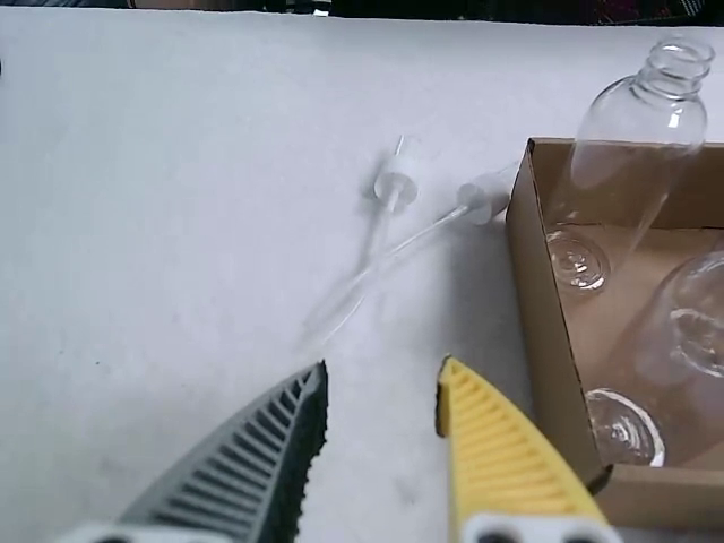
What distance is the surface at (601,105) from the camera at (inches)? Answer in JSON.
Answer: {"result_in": 6.9}
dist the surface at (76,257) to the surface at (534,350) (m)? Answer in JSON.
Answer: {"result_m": 0.194}
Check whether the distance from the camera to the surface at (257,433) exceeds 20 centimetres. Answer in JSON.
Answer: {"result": false}
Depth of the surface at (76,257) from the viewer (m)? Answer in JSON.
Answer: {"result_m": 0.225}
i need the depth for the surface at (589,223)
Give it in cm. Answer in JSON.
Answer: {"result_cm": 21.1}
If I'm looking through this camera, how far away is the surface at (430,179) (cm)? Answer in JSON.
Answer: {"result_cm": 26.0}
